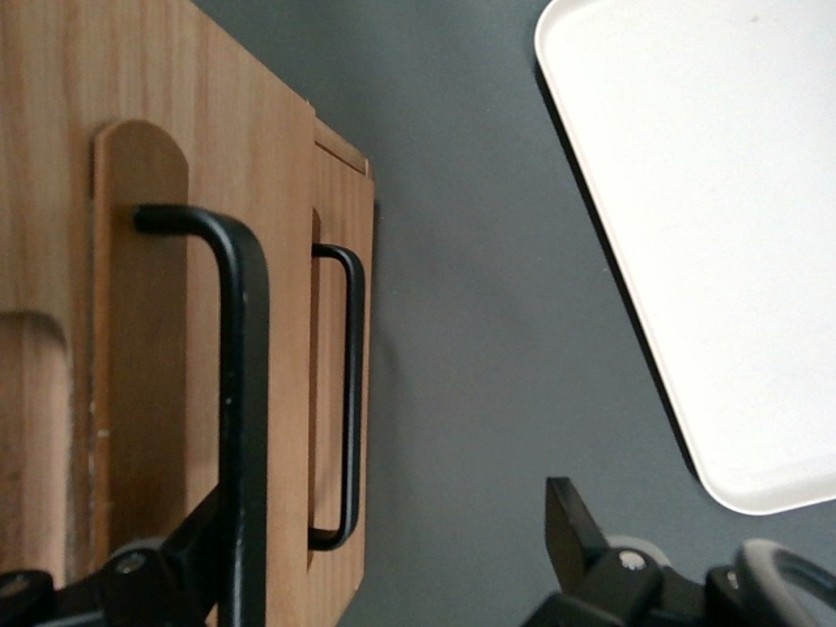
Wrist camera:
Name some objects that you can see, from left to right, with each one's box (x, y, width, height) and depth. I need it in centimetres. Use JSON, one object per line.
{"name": "wooden cabinet", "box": [0, 0, 374, 626], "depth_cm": 12.8}
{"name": "white tray", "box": [536, 0, 300, 515], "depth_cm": 34.3}

